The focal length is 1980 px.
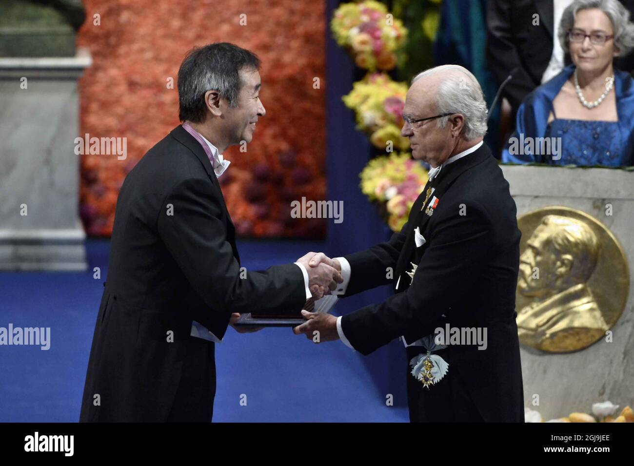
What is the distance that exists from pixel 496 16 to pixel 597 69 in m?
1.03

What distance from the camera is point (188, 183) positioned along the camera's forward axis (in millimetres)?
5637

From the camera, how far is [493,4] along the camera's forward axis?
10.4 m

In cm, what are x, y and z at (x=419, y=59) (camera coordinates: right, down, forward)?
(60, -103, 1173)

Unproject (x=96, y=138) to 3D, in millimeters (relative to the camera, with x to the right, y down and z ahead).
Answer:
(-2049, -878, 18453)

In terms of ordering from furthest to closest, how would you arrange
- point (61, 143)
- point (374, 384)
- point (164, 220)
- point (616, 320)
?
point (61, 143), point (374, 384), point (616, 320), point (164, 220)

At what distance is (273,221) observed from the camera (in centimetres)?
1855

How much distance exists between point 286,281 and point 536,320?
328 cm

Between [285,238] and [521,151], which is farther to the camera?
[285,238]

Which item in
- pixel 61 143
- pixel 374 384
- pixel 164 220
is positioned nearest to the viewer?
pixel 164 220

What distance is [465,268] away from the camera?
5.62 m

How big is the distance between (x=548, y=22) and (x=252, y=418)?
2.54 meters

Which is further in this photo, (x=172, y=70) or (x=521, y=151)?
(x=172, y=70)

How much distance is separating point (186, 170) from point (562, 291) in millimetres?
3839

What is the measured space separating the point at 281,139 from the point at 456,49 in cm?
767

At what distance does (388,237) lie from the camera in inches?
405

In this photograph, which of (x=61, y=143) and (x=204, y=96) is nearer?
(x=204, y=96)

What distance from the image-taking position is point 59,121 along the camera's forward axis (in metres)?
15.9

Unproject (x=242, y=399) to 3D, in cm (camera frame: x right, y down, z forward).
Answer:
(-38, 86, 1026)

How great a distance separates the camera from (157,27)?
59.5ft

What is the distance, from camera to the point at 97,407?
19.3 feet

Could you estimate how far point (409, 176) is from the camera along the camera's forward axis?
409 inches

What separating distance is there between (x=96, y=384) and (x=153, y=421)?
0.67ft
